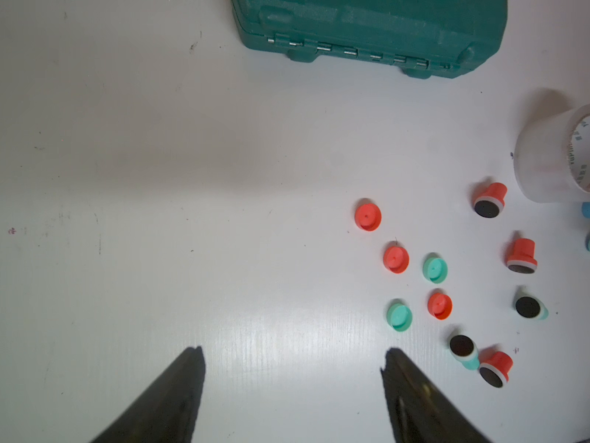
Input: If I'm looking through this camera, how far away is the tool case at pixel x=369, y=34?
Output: About 20.1 cm
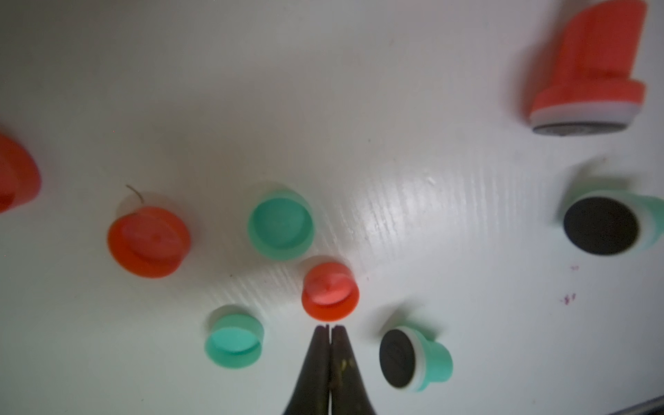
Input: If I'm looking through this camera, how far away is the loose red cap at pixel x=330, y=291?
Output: About 10.9 cm
